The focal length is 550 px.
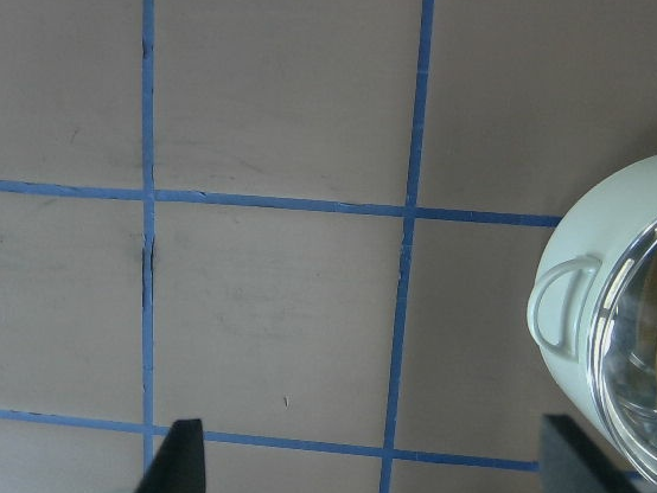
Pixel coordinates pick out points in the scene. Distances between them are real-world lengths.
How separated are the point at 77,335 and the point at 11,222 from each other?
126mm

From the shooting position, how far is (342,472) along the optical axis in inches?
21.65

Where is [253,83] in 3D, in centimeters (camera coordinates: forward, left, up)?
(47.8, 6.6, 14.3)

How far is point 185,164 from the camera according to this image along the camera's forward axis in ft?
1.631

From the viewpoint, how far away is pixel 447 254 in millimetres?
496

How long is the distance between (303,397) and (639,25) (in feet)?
1.447

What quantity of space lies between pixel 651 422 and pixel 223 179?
1.342ft

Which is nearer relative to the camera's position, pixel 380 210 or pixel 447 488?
pixel 380 210

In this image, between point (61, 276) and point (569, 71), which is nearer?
point (569, 71)

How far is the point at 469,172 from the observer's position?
480 mm

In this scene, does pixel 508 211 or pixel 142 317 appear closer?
pixel 508 211

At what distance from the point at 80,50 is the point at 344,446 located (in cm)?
44.5

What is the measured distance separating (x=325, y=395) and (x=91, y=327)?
237 millimetres

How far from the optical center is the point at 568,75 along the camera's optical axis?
0.457 metres

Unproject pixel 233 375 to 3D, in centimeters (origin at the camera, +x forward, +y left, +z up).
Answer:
(53.7, 9.3, -12.5)

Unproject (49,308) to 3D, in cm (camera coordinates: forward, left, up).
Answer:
(53.8, 27.3, -6.1)

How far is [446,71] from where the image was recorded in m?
0.463

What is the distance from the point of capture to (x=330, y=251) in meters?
0.504

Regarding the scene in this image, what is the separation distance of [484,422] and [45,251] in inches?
17.71

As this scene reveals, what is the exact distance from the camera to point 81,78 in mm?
488

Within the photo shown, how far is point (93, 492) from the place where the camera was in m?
0.577
